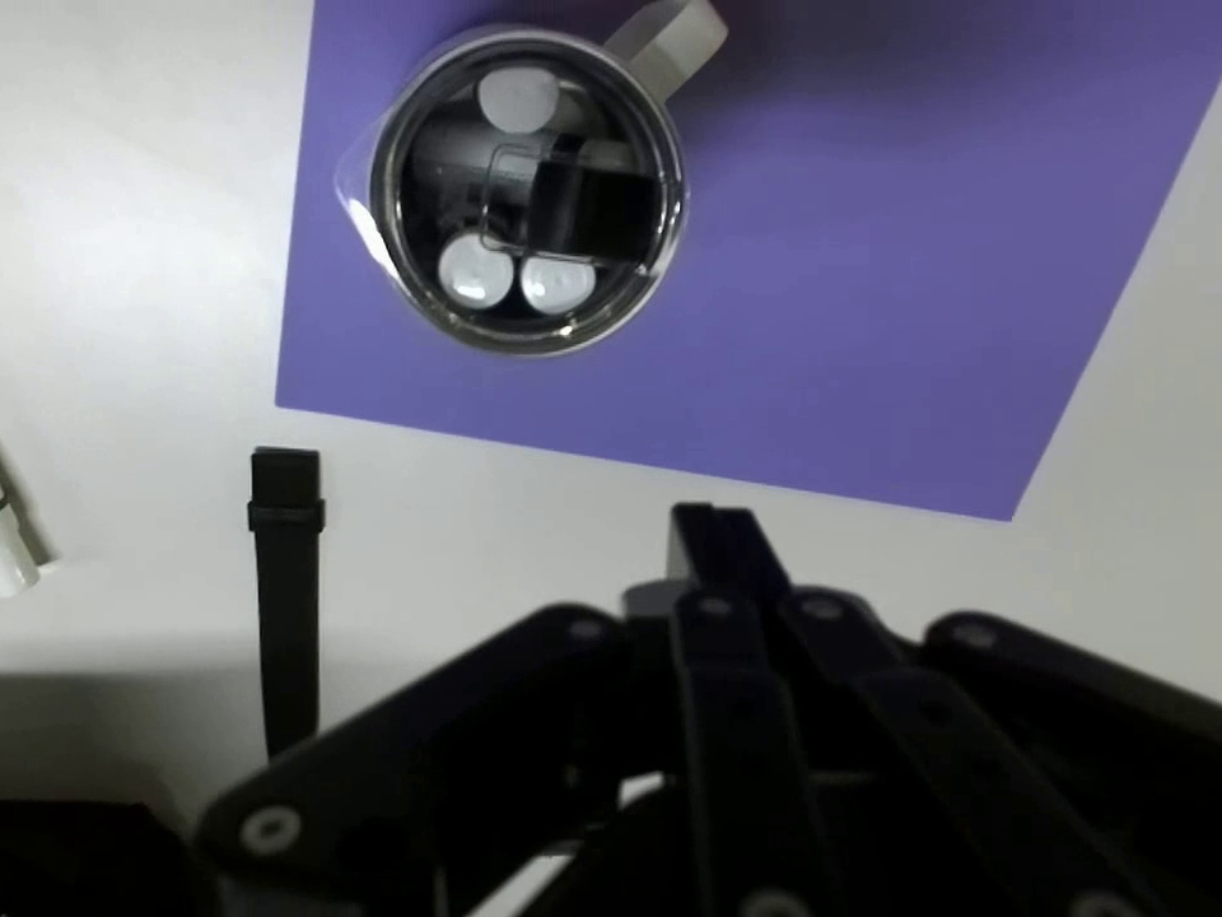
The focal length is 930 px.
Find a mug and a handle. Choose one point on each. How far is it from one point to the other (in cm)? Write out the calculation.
Mug: at (528, 195), depth ≈ 25.1 cm
Handle: at (665, 42), depth ≈ 24.9 cm
Offset in the image plane ≈ 5.4 cm
Depth offset = 25.1 − 24.9 = 0.2 cm
Distance = √(offset in the image plane² + depth offset²) = √(5.4² + 0.2²) = 5.4 cm
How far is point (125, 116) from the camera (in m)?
0.319
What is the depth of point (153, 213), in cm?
33.4
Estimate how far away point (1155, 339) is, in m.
0.394
